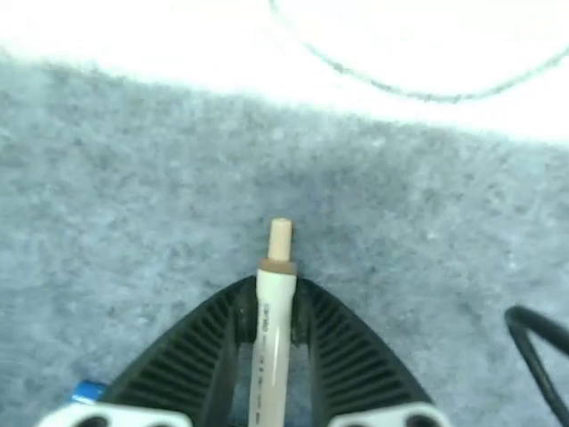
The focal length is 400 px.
> i need the depth for the spot at (x=347, y=143)
A rough figure will do. Answer in a sentence.
The spot at (x=347, y=143) has a depth from the camera of 10 cm.
> Would the spot at (x=131, y=78) be more than 5 cm from the camera in this shot? (Y/N)
Y.
> Guess how far the spot at (x=233, y=324) is from the lens. A rough figure will do. Answer in a sentence.
Looking through the camera, the spot at (x=233, y=324) is about 10 cm away.
> How far into the scene is the spot at (x=346, y=231), counting from the camera? A rough figure will do. Answer in a sentence.
Measured from the camera, the spot at (x=346, y=231) is 11 cm away.
